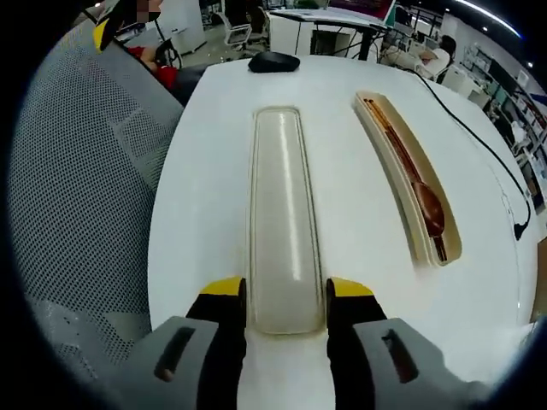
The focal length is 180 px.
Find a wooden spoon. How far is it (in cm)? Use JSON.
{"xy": [430, 209], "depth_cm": 12.5}
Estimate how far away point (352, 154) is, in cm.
17.7
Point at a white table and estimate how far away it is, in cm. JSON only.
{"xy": [214, 171], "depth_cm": 16.9}
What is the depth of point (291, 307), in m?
0.11
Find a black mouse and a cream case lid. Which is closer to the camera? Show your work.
Black mouse: at (273, 61), depth ≈ 26.1 cm
Cream case lid: at (282, 213), depth ≈ 14.2 cm
Comparison: 14.2 < 26.1
Answer: cream case lid
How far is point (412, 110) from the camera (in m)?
0.23
